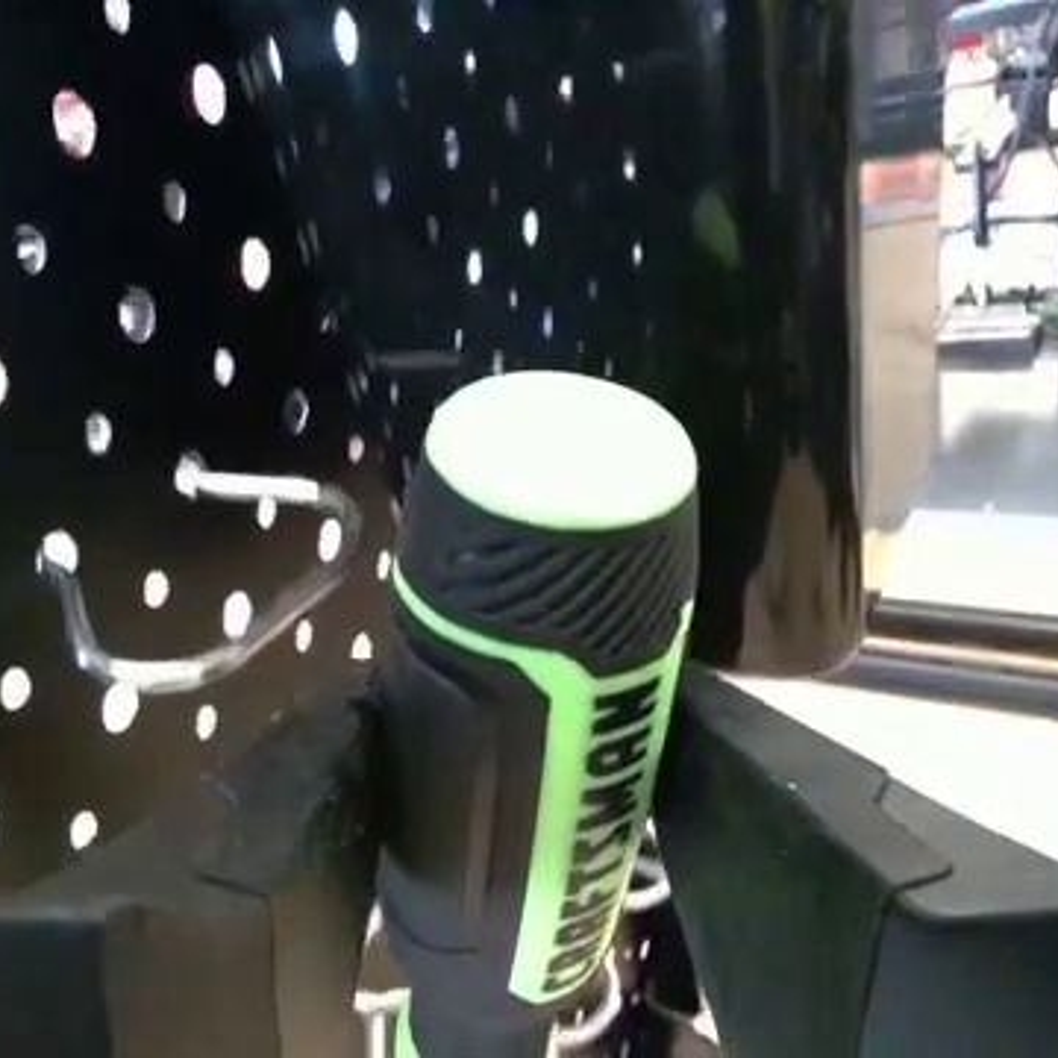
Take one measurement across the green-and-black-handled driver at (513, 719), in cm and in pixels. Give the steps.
Real size ≈ 2.7 cm
Edge pixels: (376, 698), (661, 742)
Size in pixels = √((661 − 376)² + (742 − 698)²) = 288 px
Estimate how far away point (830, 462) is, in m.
0.117
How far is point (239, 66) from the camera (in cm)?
14.9
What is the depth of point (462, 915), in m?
0.093
